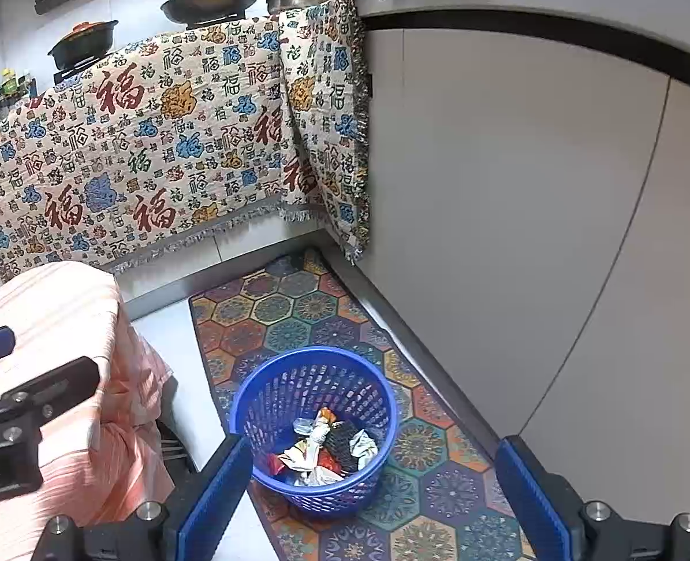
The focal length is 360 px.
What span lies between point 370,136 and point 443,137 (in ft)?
0.722

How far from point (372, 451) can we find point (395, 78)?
0.677 metres

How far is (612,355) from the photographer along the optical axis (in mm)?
342

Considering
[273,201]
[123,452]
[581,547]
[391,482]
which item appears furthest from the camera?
[273,201]

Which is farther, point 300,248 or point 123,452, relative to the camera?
point 300,248

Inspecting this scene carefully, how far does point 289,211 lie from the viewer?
3.211 feet

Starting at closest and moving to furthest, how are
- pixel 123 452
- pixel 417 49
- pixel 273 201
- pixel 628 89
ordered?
pixel 628 89 < pixel 123 452 < pixel 417 49 < pixel 273 201

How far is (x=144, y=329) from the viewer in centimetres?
100.9

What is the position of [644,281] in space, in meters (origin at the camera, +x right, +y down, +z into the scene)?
(0.324, -0.014, 0.284)

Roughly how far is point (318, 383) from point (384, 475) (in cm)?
23.3

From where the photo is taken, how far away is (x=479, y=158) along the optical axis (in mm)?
463

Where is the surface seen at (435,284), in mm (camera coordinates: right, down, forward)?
(175, 6, 671)

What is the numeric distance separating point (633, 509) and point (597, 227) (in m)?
0.431

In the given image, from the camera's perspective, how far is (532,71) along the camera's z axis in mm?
326

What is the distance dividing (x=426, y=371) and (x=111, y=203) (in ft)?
3.005

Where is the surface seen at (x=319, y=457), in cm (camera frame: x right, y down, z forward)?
(-5.2, 32.2, 58.8)

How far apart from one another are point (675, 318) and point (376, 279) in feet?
2.297

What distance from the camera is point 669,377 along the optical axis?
10.45 inches

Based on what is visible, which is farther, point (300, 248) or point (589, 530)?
point (300, 248)

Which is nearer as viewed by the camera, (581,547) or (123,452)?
(581,547)

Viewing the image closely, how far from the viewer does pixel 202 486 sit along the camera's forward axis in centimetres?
7.7

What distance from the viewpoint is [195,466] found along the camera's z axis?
0.642 metres

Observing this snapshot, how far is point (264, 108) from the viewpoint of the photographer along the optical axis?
84.0 cm
